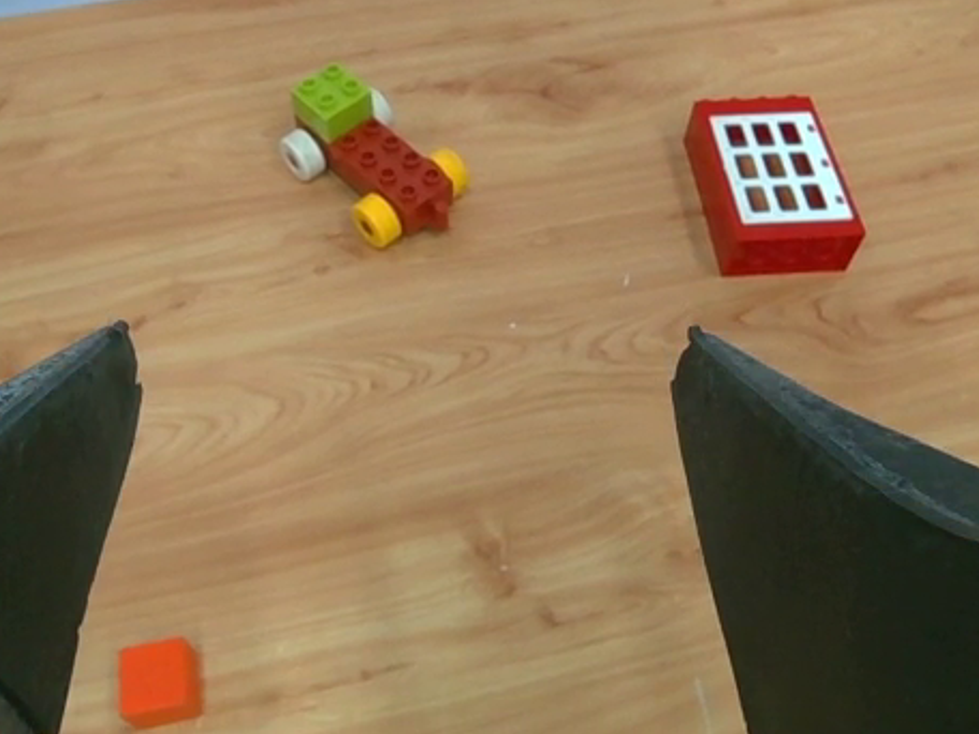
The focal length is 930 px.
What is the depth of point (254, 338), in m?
0.460
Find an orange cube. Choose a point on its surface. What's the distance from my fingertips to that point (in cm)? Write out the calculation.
Where the fingertips would meet: pixel (404, 349), depth ≈ 14.9 cm
Orange cube: pixel (159, 666), depth ≈ 34.6 cm
Forward = object depth - fingertip depth = 34.6 - 14.9 = 19.7 cm
Right of the fingertips ≈ -9.4 cm
Down from the fingertips ≈ 14.2 cm
Straight-line distance = sqrt(forward^2 + right^2 + down^2) = sqrt(19.7^2 + (-9.4)^2 + 14.2^2) = 26.0 cm
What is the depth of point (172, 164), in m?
0.534
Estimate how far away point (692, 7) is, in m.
0.601
